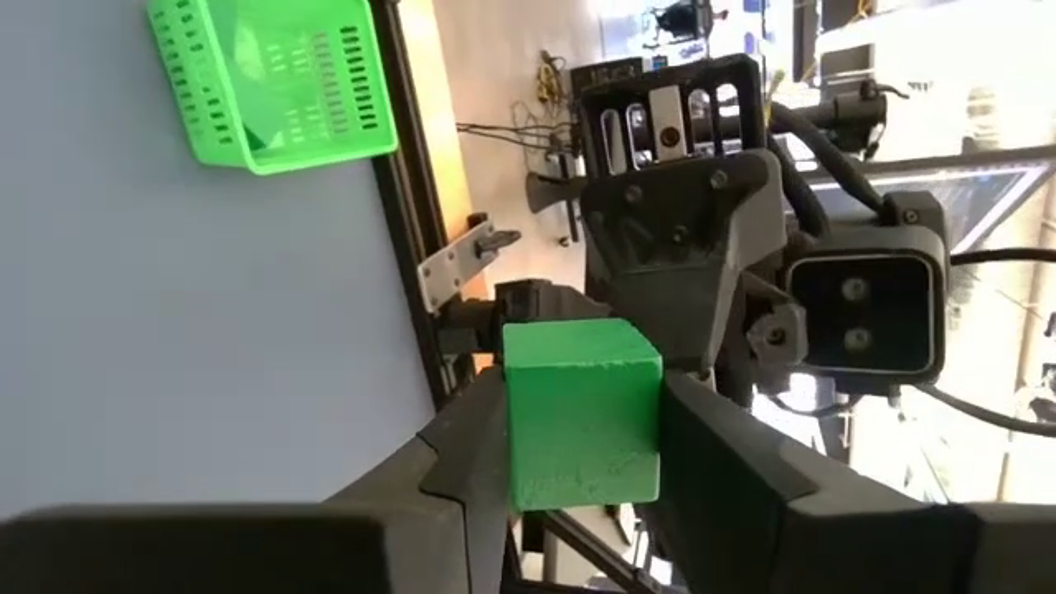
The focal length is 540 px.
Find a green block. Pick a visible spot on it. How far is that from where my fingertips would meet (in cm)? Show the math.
Where the fingertips would meet: at (582, 395), depth ≈ 11.0 cm
Green block: at (584, 365), depth ≈ 9.6 cm
Forward = object depth - fingertip depth = 9.6 - 11.0 = -1.4 cm
Right of the fingertips ≈ -0.1 cm
Down from the fingertips ≈ -0.8 cm
Distance = √(forward² + right² + down²) = √((-1.4)² + (-0.1)² + (-0.8)²) = 1.6 cm
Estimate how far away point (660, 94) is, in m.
0.169
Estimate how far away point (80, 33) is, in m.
0.276
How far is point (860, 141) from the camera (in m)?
0.848
